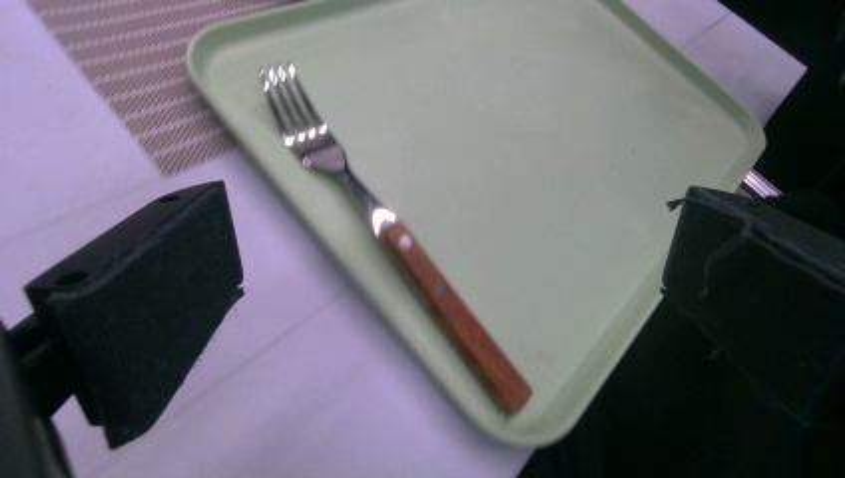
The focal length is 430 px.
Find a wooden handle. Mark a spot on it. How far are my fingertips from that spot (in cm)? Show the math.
Where the fingertips would meet: pixel (441, 220), depth ≈ 10.8 cm
Wooden handle: pixel (503, 381), depth ≈ 18.7 cm
Ahead = object depth - fingertip depth = 18.7 - 10.8 = 7.9 cm
Right of the fingertips ≈ 3.0 cm
Down from the fingertips ≈ 6.6 cm
Distance = √(ahead² + right² + down²) = √(7.9² + 3.0² + 6.6²) = 10.7 cm
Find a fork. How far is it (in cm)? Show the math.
Pixel: (309, 140)
Edges: (262, 68), (514, 411)
Span in the image = √((514 - 262)² + (411 - 68)²) = 426 px
Physical span ≈ 21.8 cm
Distance from the camera = focal length × physical span / span in the image = 430 × 21.8 / 426 = 22.0 cm
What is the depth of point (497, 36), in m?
0.326
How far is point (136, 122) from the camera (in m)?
0.203
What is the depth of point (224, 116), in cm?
21.0
